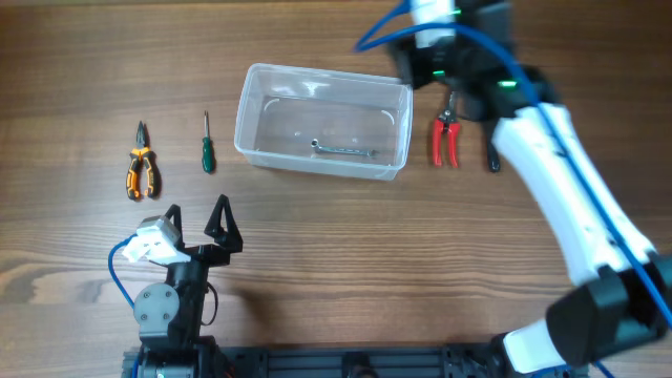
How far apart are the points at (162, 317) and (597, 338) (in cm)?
47.2
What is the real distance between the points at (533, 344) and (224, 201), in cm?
47.0
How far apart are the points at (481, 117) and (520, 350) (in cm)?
33.1
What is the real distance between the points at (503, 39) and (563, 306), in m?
0.291
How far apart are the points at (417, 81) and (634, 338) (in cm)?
40.0
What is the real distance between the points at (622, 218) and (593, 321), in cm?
9.8
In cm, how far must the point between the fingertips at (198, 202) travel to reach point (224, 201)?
5.3
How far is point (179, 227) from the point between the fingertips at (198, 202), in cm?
5.8
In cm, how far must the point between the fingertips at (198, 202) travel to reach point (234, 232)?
8.4
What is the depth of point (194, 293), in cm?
67.1
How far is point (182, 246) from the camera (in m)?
0.701
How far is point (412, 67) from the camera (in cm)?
65.3
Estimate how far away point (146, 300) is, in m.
0.589
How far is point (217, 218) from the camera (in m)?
0.688
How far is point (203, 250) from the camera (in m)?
0.668
